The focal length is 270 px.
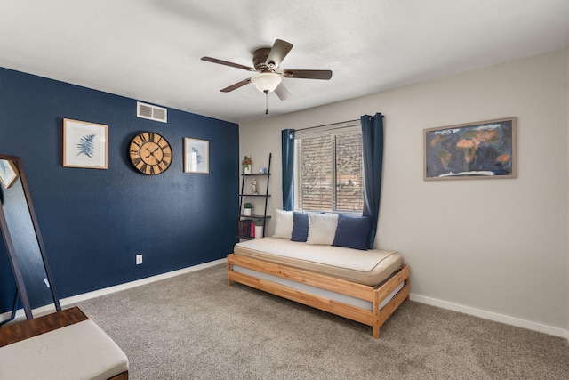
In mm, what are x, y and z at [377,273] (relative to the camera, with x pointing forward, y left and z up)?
(2469, -848, -763)

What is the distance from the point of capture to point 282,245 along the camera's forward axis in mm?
3527

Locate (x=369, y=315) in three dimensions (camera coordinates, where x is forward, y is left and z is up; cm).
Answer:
(236, -74, -109)

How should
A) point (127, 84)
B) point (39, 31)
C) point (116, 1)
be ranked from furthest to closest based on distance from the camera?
point (127, 84) → point (39, 31) → point (116, 1)

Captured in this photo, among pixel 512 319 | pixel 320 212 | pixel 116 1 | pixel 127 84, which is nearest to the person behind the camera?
pixel 116 1

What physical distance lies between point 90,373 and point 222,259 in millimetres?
3545

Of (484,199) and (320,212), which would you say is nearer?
(484,199)

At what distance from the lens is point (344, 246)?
10.9 ft

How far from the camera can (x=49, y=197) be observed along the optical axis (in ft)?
9.68

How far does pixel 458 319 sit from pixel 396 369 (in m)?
1.16

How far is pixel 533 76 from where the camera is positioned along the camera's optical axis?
8.10ft

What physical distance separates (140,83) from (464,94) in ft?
11.6

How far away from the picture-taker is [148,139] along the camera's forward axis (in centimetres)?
375

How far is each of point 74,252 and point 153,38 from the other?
8.36 feet

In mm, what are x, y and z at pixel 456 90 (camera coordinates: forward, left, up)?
(2850, -1813, 1049)

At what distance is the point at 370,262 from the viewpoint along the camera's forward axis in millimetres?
2678

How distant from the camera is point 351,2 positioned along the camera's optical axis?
176 cm

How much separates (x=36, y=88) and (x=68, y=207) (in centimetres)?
131

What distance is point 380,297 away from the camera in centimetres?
240

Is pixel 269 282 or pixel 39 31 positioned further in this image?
pixel 269 282

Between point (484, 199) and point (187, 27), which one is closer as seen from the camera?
point (187, 27)

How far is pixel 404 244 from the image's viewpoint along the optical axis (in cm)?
320

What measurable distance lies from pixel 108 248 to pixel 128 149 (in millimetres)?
1299
